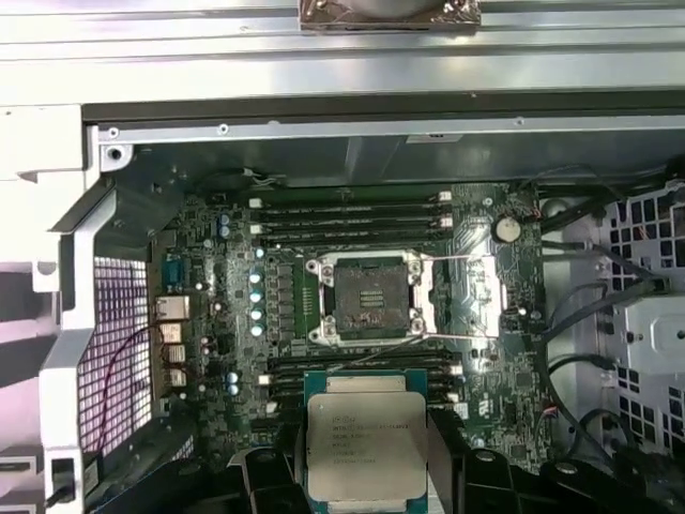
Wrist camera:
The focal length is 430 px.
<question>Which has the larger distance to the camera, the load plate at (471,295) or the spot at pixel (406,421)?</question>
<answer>the load plate at (471,295)</answer>
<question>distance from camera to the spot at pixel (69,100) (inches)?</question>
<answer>~7.5 inches</answer>
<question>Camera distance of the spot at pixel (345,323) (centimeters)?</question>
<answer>~34.0 centimeters</answer>
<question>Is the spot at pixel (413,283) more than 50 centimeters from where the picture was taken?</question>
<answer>no</answer>
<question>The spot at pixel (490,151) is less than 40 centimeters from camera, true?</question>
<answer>yes</answer>
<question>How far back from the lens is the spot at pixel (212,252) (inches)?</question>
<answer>~13.4 inches</answer>
